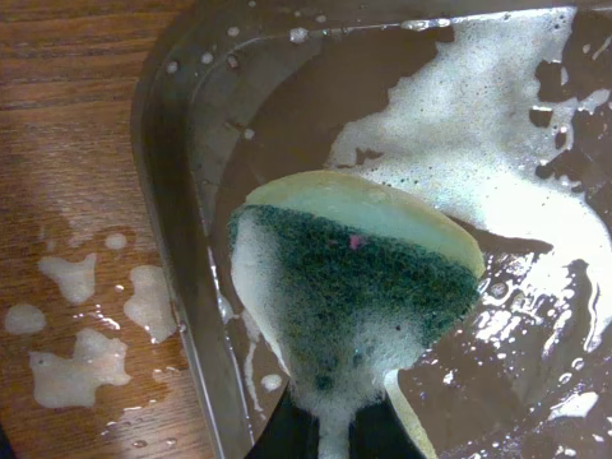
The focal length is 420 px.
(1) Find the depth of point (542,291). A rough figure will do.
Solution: 18 centimetres.
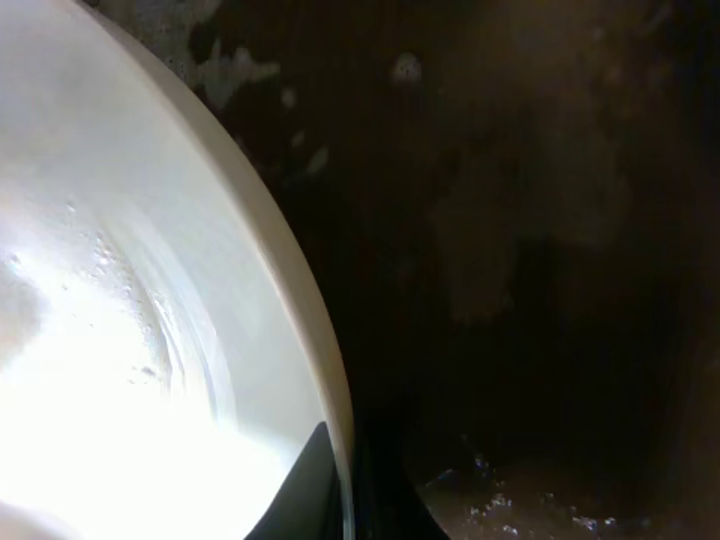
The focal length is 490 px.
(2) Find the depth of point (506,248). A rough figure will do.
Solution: 7 centimetres.
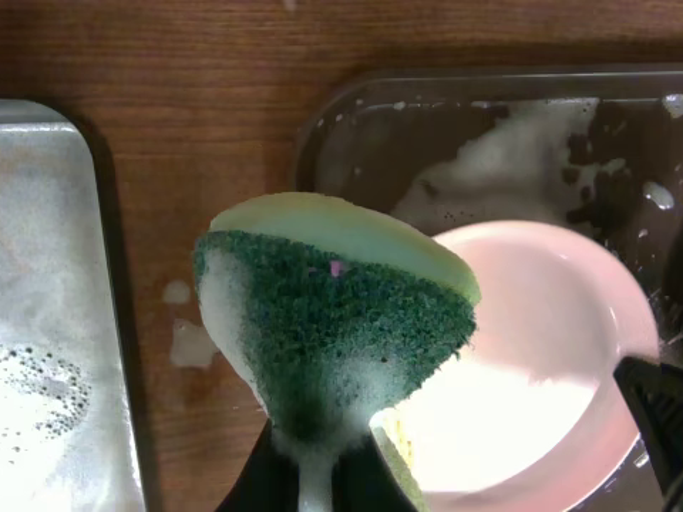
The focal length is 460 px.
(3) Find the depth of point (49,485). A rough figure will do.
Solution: 24 centimetres.
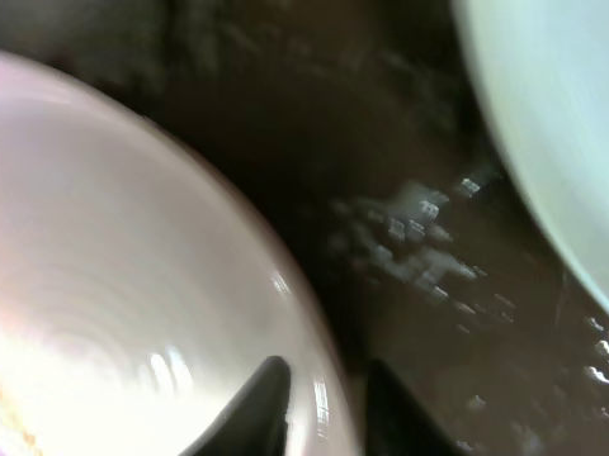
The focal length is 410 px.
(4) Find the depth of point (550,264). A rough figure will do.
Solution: 8 centimetres.
